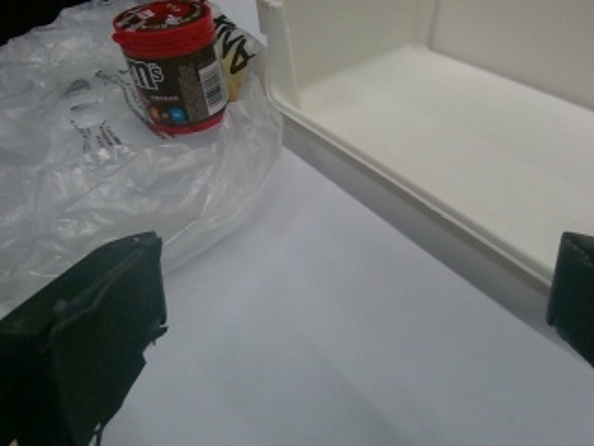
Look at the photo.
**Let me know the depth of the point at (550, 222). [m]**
0.217

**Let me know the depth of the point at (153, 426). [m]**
0.161

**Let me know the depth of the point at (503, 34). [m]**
0.321

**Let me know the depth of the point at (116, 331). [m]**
0.068

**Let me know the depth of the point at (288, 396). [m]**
0.166

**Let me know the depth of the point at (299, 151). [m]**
0.275

